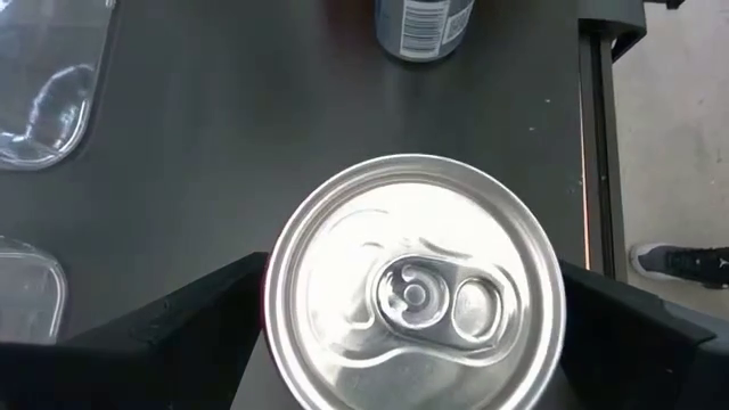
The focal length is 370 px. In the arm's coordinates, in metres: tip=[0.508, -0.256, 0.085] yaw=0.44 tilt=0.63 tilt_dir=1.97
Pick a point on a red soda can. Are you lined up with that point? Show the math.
Red soda can: at (416, 286)
Going straight down, the gripper lands at: (401, 273)
Gap right in the image ≈ -0.003 m
Gap up in the image ≈ -0.007 m
Image right, in the arm's axes = (cos(yaw), sin(yaw)) = (cos(0.44), sin(0.44)) = (0.905, 0.426)
Image up, in the arm's axes = (-sin(yaw), cos(yaw)) = (-0.426, 0.905)
Move = gap right × image right + gap up × image up = -0.003 × (0.905, 0.426) + (-0.007) × (-0.426, 0.905) = (0.000, -0.008) m
Target = tip + move = (0.508, -0.256) + (0.000, -0.008) = (0.508, -0.264) m
Length of the move = √(0.000² + (-0.008)²) = 0.008 m
Lined up (within 0.02 m)? 0.008 < 0.02, so yes
